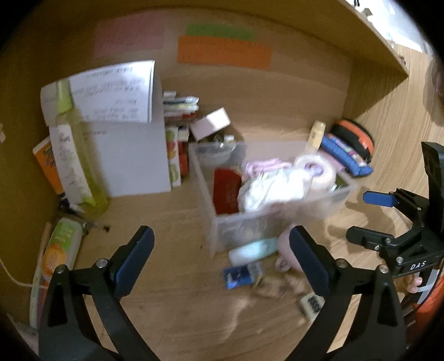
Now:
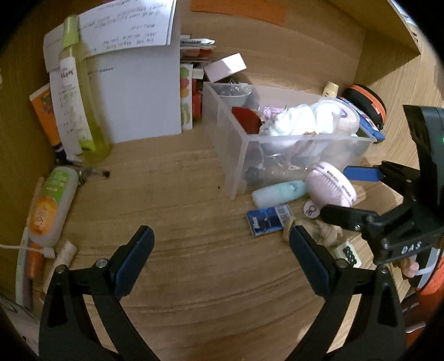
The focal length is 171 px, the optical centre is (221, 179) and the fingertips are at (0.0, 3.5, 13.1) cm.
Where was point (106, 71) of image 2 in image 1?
[99, 134]
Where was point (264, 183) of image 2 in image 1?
[240, 243]
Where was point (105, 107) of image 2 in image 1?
[101, 166]
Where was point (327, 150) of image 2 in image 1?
[300, 210]
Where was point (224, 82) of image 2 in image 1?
[209, 139]
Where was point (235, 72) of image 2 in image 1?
[219, 128]
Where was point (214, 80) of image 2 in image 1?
[200, 139]
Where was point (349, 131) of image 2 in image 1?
[323, 190]
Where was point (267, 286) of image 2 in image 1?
[236, 328]
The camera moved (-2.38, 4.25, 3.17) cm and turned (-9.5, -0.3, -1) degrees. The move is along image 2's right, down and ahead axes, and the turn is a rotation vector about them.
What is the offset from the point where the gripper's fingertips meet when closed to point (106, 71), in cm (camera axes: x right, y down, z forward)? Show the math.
In image 1: (99, 134)
Lens distortion: too large to triangulate
Estimated depth ≈ 15.6 cm
Right of the camera ≈ -15.6 cm
Down from the camera ≈ -14.5 cm
From the fingertips = (right, down, depth) - fingertips = (-15.6, -14.5, 15.6) - (0.0, 3.5, 13.1) = (-15.6, -18.0, 2.5) cm
Between the fingers? no
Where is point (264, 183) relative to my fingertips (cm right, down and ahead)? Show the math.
In image 1: (240, 243)
Lens distortion: too large to triangulate
Estimated depth ≈ 18.5 cm
Right of the camera ≈ 4.8 cm
Down from the camera ≈ 0.4 cm
From the fingertips = (right, down, depth) - fingertips = (4.8, 0.4, 18.5) - (0.0, 3.5, 13.1) = (4.8, -3.1, 5.4) cm
Between the fingers? no
